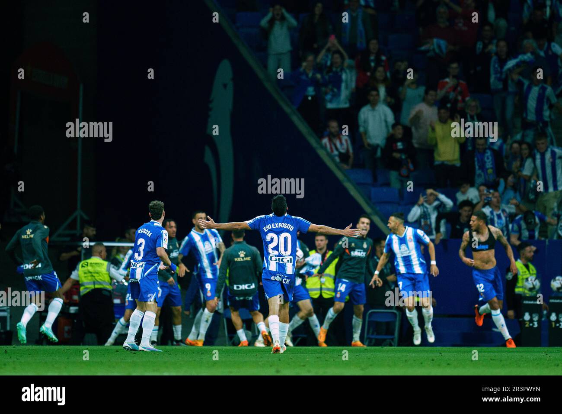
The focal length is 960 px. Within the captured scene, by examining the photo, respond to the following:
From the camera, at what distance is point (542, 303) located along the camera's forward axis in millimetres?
18406

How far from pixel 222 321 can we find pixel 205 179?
11.6 ft

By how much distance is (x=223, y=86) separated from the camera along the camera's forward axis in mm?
21250

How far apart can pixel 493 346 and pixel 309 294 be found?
3.71 meters

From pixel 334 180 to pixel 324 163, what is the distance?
425mm

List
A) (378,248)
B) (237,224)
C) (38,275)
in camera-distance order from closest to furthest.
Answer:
1. (237,224)
2. (38,275)
3. (378,248)

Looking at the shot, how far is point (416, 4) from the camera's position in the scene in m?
24.1

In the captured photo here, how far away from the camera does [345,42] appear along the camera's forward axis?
2253 cm

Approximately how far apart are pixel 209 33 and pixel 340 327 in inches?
284

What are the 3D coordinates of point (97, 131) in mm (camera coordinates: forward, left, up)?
(24797, 4751, 1942)

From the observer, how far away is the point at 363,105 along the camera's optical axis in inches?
847

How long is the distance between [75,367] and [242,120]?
10.6 metres

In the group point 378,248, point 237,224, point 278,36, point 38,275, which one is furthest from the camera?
point 278,36

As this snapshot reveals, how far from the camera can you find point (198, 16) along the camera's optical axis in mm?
21516

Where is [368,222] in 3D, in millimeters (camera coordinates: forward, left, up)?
(17875, -1626, -294)

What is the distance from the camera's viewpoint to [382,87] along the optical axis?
844 inches

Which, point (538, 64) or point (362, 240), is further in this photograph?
point (538, 64)

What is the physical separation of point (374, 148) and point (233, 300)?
5.75 meters

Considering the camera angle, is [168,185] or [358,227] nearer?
[358,227]

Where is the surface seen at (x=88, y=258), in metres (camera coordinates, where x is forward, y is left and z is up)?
(19.00, 3.82, -1.02)

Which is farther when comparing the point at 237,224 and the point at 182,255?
the point at 182,255

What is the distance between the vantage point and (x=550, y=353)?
14.3 metres

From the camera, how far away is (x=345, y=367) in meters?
11.2
